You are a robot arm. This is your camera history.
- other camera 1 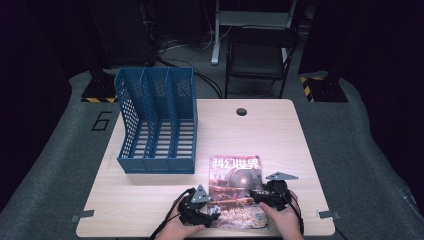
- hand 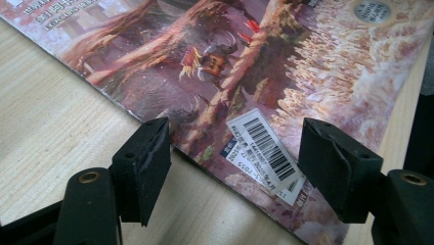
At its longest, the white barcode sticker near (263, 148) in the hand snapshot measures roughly 4.0 cm.
